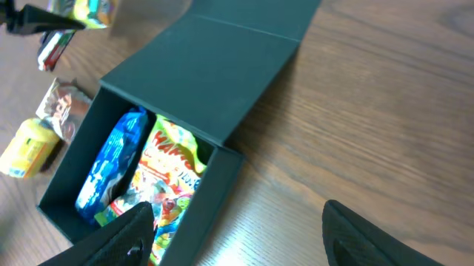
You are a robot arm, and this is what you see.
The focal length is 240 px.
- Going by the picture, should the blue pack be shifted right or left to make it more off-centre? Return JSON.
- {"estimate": "left"}
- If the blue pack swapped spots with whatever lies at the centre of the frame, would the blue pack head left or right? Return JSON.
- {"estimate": "right"}
